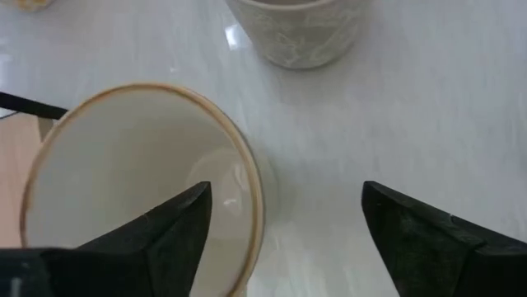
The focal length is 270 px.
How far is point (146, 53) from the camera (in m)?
0.232
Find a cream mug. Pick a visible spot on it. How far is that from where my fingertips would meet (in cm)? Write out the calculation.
Where the fingertips would meet: pixel (290, 198), depth ≈ 11.0 cm
Cream mug: pixel (123, 165), depth ≈ 14.2 cm
Forward = object depth - fingertip depth = 14.2 - 11.0 = 3.2 cm
Right of the fingertips ≈ -8.6 cm
Down from the fingertips ≈ -1.1 cm
Total distance = sqrt(forward^2 + right^2 + down^2) = sqrt(3.2^2 + (-8.6)^2 + (-1.1)^2) = 9.2 cm
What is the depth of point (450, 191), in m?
0.180
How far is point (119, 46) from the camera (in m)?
0.237
